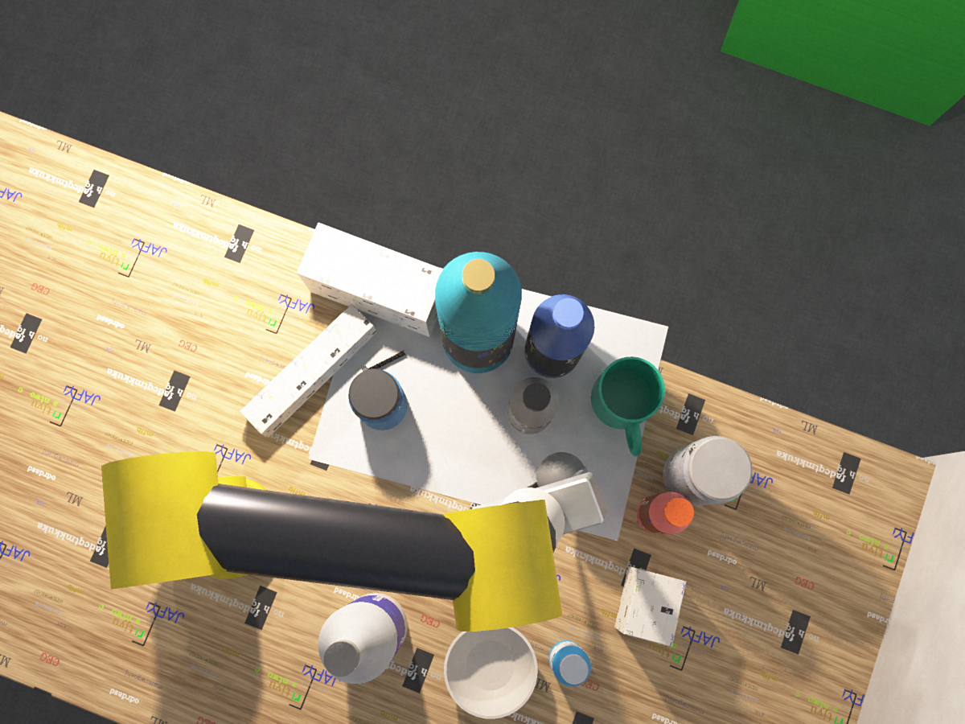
What depth would a depth sensor at the camera report for the jar at 708,471? In cm, please. Roughly is fine.

106

How distant is the bottle at 558,335 from the box at 309,372? In cm, please. Roughly is fine.

32

Which one is more in the foreground, the spot at 146,412 or the bottle at 558,335?

bottle at 558,335

Tell me the distance between the camera and the box at 309,372. In cm, please. Roughly is fine.

118

